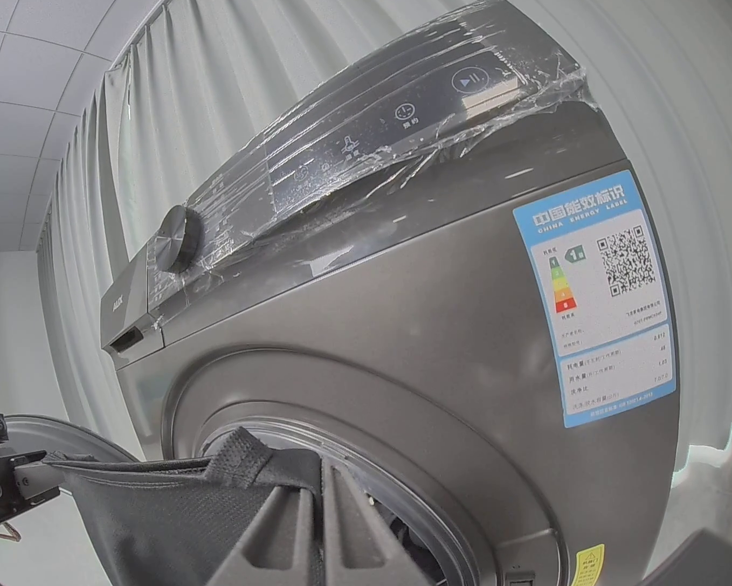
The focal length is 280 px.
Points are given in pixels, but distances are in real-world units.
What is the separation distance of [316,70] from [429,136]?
3.005 feet

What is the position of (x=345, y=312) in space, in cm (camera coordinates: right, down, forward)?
(-1.2, 1.1, 16.3)

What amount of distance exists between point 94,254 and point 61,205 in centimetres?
100.3

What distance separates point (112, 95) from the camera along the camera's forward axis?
3.432ft

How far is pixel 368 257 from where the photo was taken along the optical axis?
154mm

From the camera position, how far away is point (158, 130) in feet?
3.068

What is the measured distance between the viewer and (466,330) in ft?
0.458

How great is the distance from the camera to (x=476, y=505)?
0.147 m

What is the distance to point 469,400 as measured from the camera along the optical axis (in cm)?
14.2

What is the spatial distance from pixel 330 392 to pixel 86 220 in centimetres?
198.0

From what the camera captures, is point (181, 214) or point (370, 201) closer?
point (370, 201)

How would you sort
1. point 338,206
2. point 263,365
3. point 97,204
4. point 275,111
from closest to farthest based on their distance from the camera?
point 338,206
point 263,365
point 275,111
point 97,204

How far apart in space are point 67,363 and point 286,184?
2.436 meters

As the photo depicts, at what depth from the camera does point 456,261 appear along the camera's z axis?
13.9 centimetres

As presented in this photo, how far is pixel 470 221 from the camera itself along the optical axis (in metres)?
0.134

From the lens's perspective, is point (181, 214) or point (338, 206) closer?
point (338, 206)

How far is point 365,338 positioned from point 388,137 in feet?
0.364

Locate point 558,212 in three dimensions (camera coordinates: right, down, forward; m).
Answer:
(0.091, -0.038, 0.120)

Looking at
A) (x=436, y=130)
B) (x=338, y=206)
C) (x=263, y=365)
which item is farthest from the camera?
(x=263, y=365)

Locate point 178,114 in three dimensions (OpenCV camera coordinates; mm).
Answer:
(-739, -772, 891)

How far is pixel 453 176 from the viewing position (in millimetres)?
134

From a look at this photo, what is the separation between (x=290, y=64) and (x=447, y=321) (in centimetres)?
107.4

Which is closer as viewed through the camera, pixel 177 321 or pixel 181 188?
pixel 177 321
